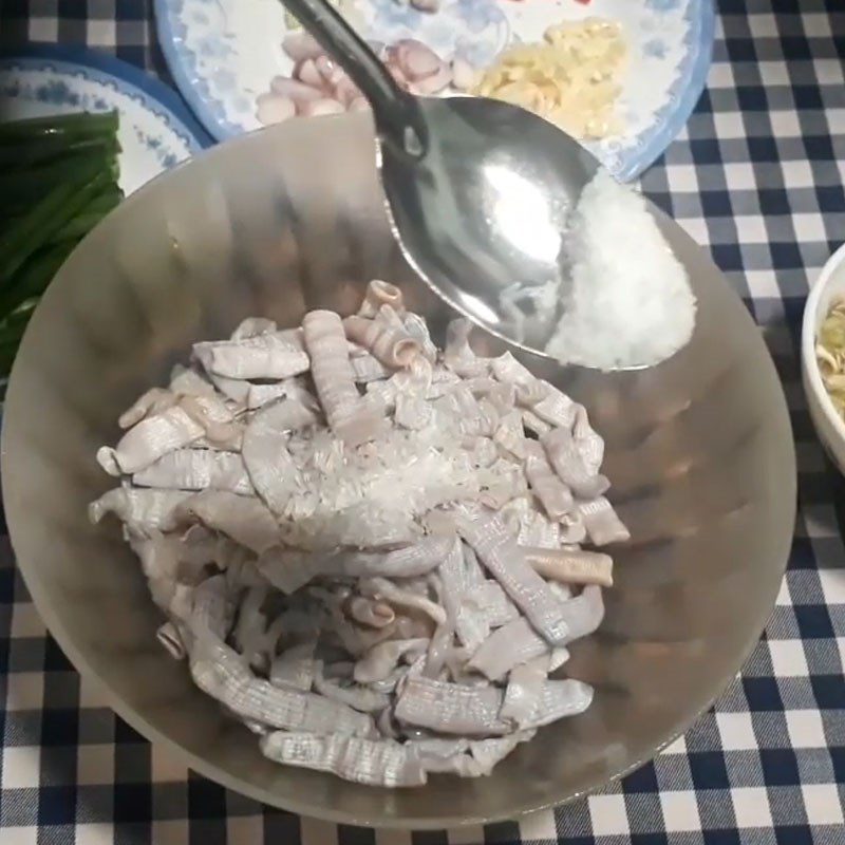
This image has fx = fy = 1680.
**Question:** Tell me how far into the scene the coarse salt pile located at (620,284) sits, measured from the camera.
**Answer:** 31.2 centimetres.

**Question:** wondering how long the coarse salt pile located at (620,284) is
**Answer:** 3.6 centimetres.

